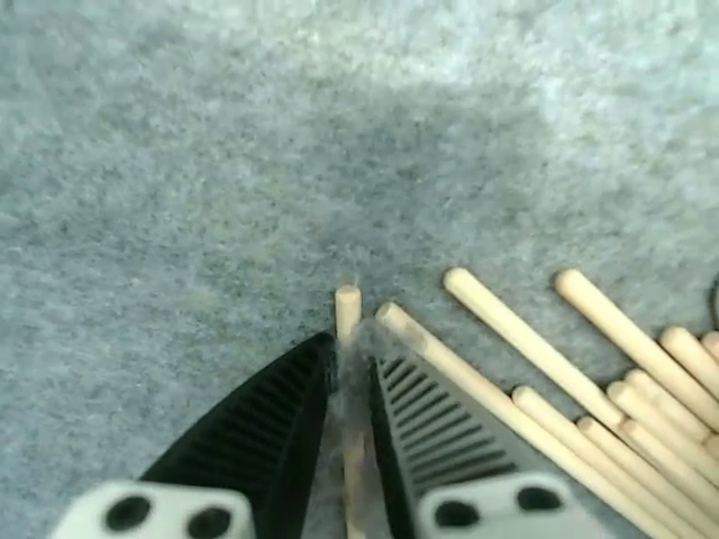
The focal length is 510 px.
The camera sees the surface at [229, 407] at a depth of 3.9 in.
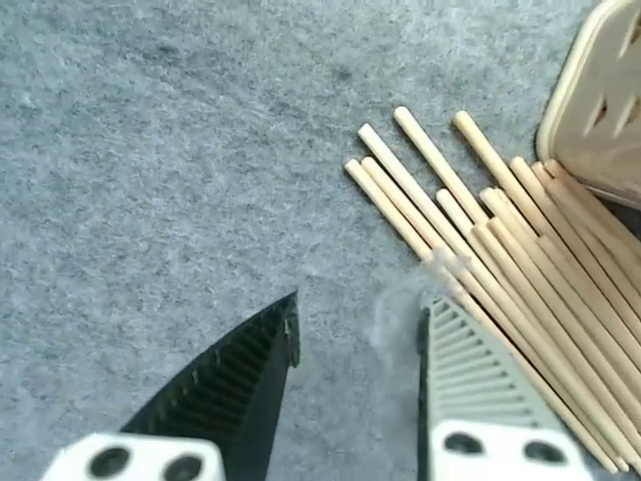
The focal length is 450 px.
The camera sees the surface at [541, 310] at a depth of 7.5 in.
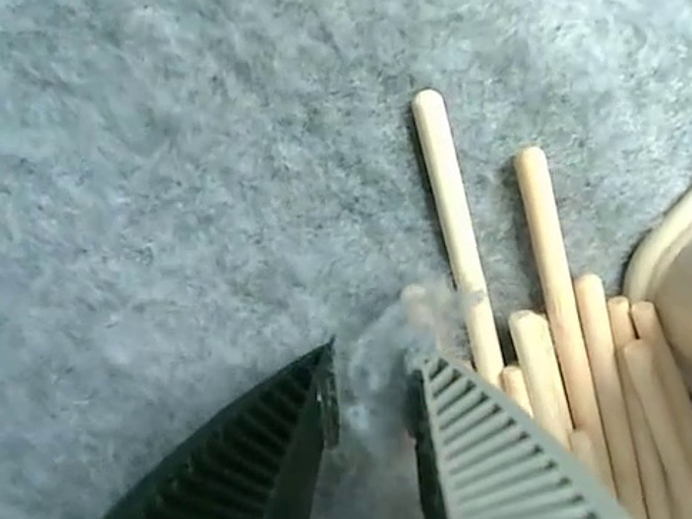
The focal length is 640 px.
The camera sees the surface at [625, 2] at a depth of 4.8 in.
